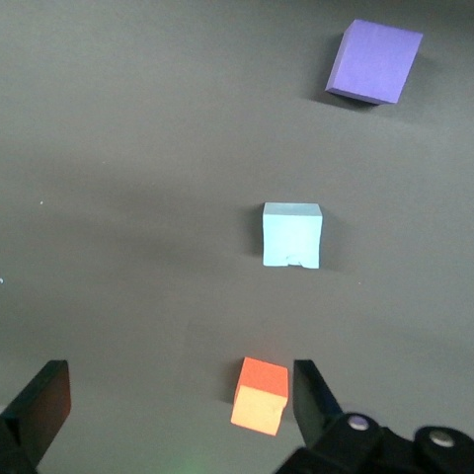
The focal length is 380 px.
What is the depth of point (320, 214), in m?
0.409
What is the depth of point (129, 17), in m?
0.428
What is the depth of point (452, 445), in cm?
9.2
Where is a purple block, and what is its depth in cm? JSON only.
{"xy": [372, 61], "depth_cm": 34.6}
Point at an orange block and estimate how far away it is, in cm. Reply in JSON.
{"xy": [261, 397], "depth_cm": 47.2}
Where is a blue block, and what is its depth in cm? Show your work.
Position in the image: (292, 235)
Opposite edges: (290, 265), (292, 204)
Span in the image = √((292 - 290)² + (265 - 204)²) = 61 px
True span ≈ 7.1 cm
Depth = focal length × true span / span in the image = 380 × 7.1 / 61 = 44.2 cm
